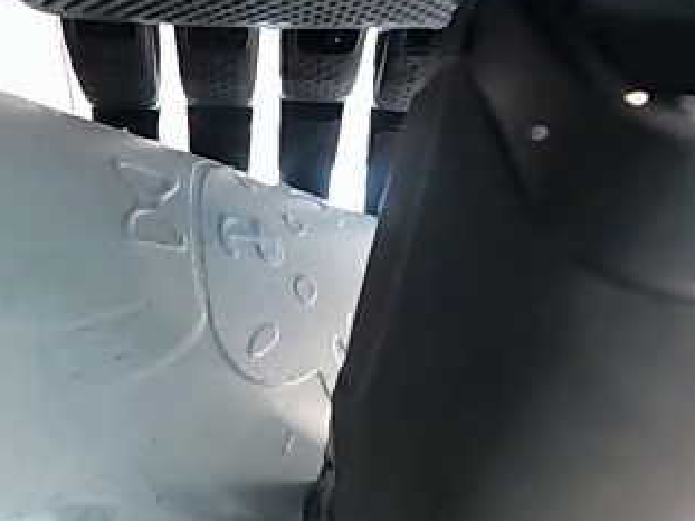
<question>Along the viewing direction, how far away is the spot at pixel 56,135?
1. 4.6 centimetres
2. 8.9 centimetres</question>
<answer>2</answer>
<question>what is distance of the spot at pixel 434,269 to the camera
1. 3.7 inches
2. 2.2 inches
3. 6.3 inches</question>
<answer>2</answer>
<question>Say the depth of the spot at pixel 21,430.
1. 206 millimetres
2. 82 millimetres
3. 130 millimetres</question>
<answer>2</answer>
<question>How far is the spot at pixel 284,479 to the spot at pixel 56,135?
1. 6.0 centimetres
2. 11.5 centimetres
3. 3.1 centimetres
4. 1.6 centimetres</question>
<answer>1</answer>
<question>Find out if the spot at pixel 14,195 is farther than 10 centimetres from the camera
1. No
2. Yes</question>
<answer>1</answer>
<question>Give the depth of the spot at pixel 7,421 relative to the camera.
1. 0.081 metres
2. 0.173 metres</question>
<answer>1</answer>
